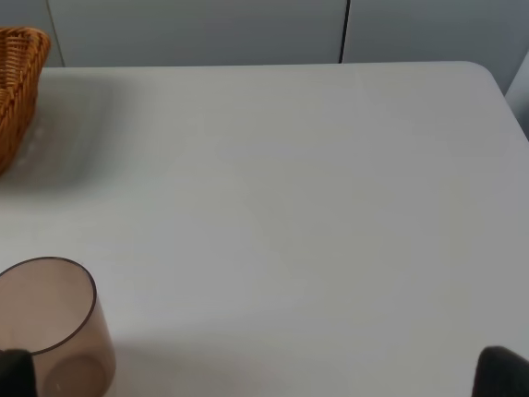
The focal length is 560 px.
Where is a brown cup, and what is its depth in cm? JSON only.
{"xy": [44, 331], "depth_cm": 38.8}
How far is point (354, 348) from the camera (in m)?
0.410
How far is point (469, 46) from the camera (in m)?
0.711
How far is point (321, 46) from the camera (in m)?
0.729
